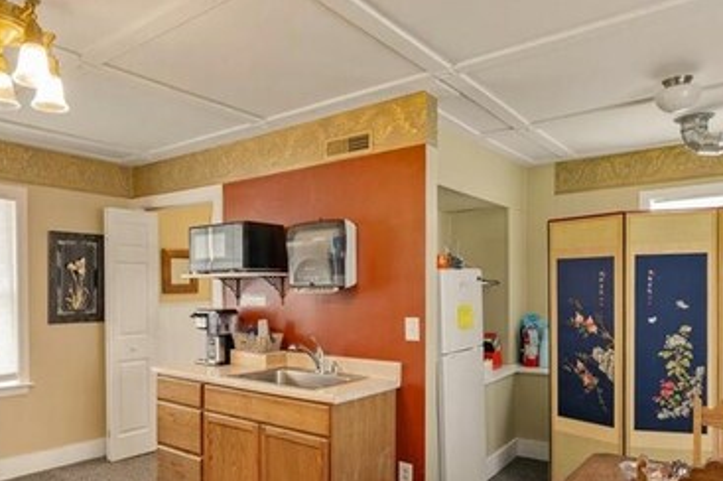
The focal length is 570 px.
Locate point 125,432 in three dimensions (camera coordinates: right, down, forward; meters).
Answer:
(-2.09, 1.70, 4.66)

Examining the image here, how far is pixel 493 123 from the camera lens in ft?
13.2

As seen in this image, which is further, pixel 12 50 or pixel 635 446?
pixel 635 446

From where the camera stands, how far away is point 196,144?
4472mm

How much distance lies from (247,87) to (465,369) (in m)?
2.26

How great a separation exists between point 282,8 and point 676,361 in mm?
3042

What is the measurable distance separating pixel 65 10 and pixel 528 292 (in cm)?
431

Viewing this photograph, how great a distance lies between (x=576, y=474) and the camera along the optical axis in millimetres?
2248

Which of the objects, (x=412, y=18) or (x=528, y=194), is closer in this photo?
(x=412, y=18)

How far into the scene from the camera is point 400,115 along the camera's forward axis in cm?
350

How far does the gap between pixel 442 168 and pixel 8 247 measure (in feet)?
11.0

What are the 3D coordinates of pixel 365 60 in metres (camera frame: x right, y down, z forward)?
(0.00, -0.87, 2.89)

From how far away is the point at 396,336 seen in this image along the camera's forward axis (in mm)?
3485

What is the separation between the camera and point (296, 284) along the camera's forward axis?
12.2ft

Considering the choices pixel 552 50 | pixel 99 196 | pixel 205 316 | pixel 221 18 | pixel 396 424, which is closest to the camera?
pixel 221 18

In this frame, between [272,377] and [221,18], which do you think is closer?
[221,18]

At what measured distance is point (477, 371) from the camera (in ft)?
13.1

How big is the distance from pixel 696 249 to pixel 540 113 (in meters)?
1.21

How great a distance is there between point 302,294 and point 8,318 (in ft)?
7.82

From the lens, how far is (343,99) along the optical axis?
3.48 meters

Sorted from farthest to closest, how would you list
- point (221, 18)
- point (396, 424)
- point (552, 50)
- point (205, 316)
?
point (205, 316), point (396, 424), point (552, 50), point (221, 18)

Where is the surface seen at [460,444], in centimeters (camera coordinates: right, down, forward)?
(62, 133, 371)

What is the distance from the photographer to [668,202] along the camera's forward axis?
4.82 meters
